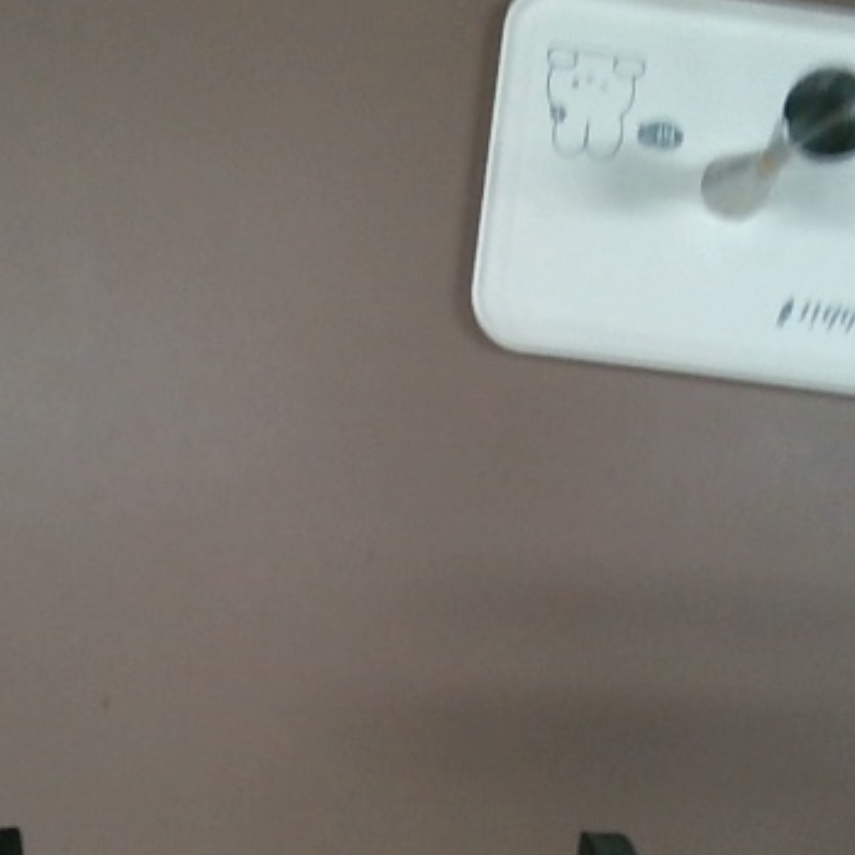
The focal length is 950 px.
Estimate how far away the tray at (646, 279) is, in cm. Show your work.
Physical span ≈ 22.5 cm
Edge pixels: (713, 376), (764, 1)
Span in the image = √((764 − 713)² + (376 − 1)²) = 378 px
Distance = focal length × physical span ÷ span in the image = 950 × 22.5 ÷ 378 = 56.5 cm
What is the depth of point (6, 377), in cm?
56.7
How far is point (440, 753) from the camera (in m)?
0.587
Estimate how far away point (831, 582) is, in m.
0.589
